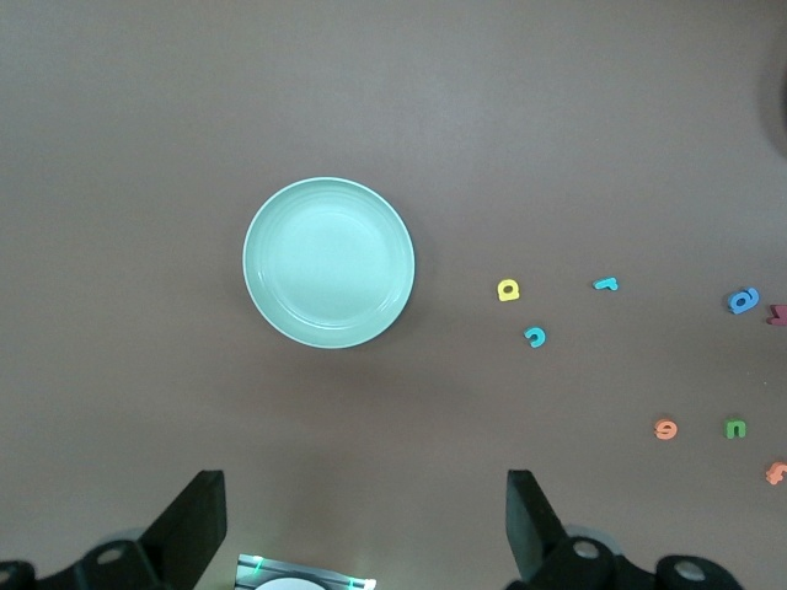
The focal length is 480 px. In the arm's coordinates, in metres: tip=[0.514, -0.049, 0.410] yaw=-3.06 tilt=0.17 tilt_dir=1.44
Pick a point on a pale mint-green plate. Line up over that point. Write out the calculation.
Pale mint-green plate: pixel (328, 258)
Going straight down, the gripper lands at: (400, 267)
Gap right in the image ≈ -0.084 m
Gap up in the image ≈ 0.010 m
Image right, in the arm's axes = (cos(yaw), sin(yaw)) = (cos(-3.06), sin(-3.06)) = (-0.997, -0.082)
Image up, in the arm's axes = (-sin(yaw), cos(yaw)) = (0.082, -0.997)
Move = gap right × image right + gap up × image up = -0.084 × (-0.997, -0.082) + 0.010 × (0.082, -0.997) = (0.085, -0.003) m
Goal = tip + move = (0.514, -0.049) + (0.085, -0.003) = (0.599, -0.052) m
Length of the move = √(0.085² + (-0.003)²) = 0.085 m
Already lined up (within 0.02 m)? 0.085 ≥ 0.02, so no
